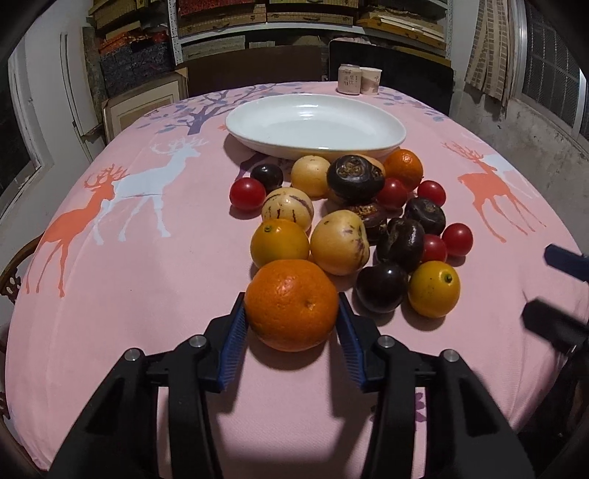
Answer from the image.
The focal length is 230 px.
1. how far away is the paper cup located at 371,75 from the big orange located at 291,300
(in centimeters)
about 67.4 centimeters
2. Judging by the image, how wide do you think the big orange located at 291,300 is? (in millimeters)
about 44 millimeters
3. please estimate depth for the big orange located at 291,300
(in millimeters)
about 95 millimeters
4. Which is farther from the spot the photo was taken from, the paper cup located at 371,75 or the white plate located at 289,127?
the paper cup
